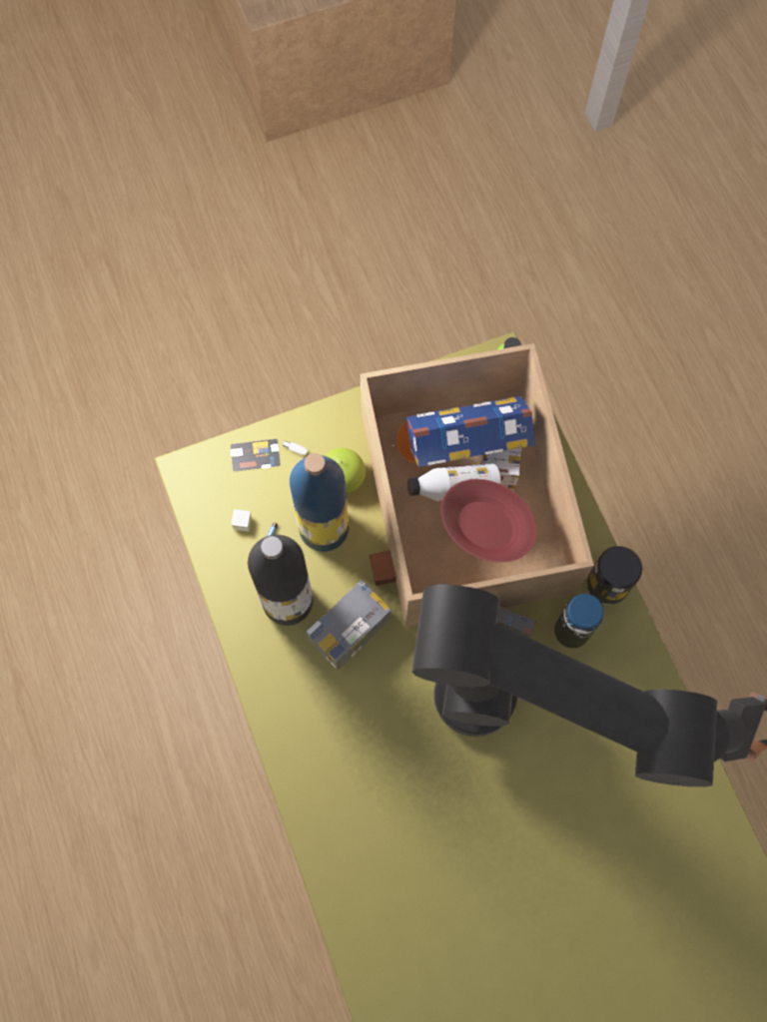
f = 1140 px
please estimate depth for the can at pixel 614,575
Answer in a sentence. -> In this image, the depth of the can at pixel 614,575 is roughly 1.9m.
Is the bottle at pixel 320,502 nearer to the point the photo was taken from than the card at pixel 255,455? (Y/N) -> Y
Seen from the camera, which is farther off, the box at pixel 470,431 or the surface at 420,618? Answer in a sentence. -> Of the box at pixel 470,431 and the surface at 420,618, the one with the larger depth is the box at pixel 470,431.
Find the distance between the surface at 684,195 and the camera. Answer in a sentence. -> From the viewpoint of this photo, the surface at 684,195 is 3.2m away.
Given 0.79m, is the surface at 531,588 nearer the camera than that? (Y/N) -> N
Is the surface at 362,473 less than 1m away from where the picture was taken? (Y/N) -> N
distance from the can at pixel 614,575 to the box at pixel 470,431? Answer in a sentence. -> A string stretched from the can at pixel 614,575 to the box at pixel 470,431 would measure 0.3m.
